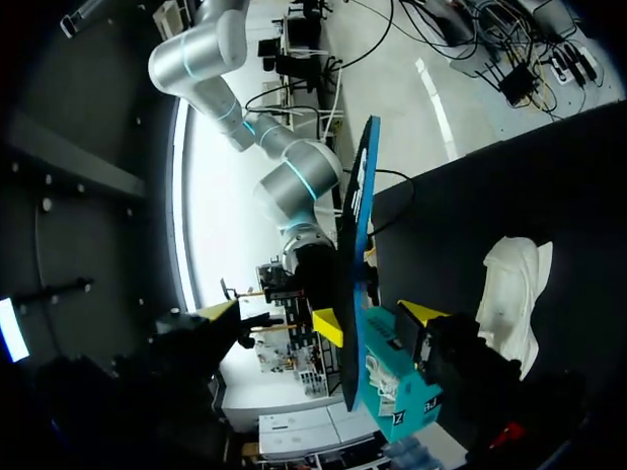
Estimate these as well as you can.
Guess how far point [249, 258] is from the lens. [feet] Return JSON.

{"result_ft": 9.8}

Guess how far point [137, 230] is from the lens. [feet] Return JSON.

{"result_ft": 7.6}

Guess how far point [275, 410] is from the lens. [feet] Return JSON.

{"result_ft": 8.0}

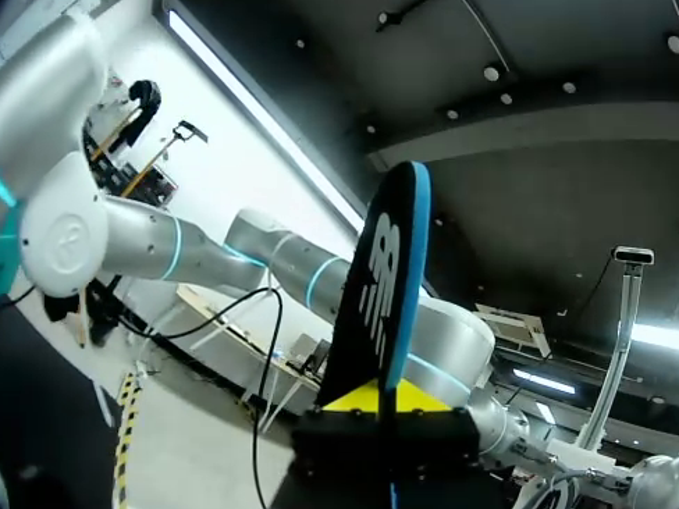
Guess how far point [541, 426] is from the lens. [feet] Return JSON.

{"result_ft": 12.4}

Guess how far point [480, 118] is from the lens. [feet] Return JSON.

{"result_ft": 6.1}

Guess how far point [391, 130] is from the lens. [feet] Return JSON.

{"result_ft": 9.3}

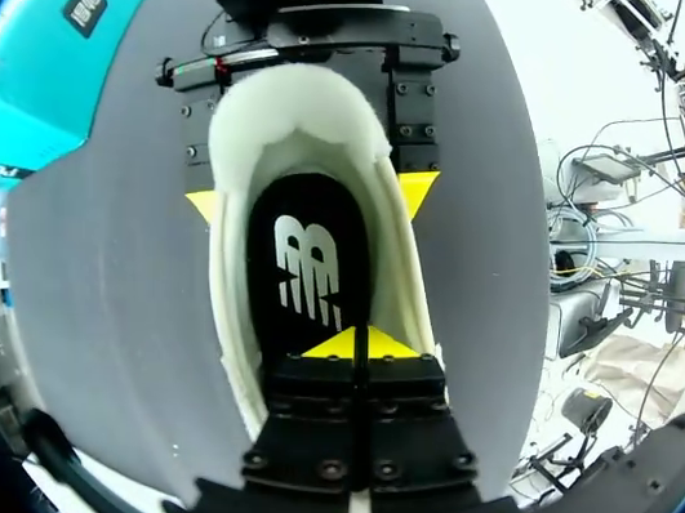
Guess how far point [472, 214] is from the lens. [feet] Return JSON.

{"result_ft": 0.6}

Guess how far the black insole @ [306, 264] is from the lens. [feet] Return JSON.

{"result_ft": 0.4}

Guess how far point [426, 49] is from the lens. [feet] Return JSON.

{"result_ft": 0.3}

